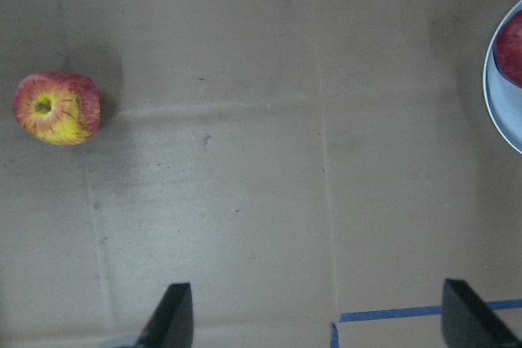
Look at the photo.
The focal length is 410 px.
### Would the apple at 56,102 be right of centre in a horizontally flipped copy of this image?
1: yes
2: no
1

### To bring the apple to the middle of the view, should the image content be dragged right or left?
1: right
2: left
1

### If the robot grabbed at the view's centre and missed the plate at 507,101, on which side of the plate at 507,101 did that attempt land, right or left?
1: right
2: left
2

